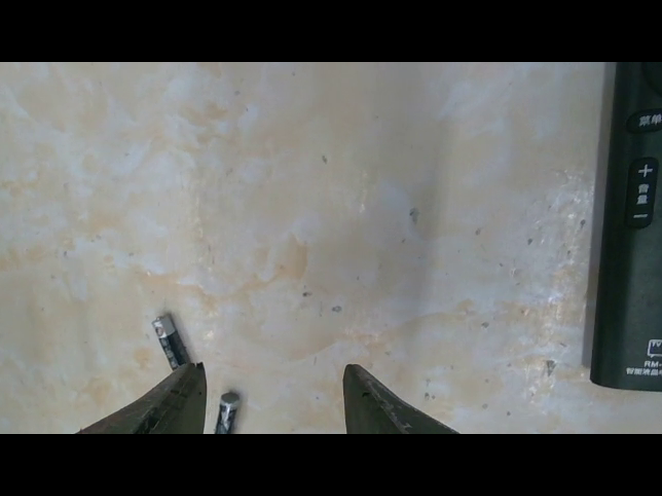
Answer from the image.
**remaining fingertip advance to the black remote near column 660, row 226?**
3.5 cm in the pointing direction.

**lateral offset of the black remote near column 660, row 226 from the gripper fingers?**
Best guess: 13.0 cm to the right.

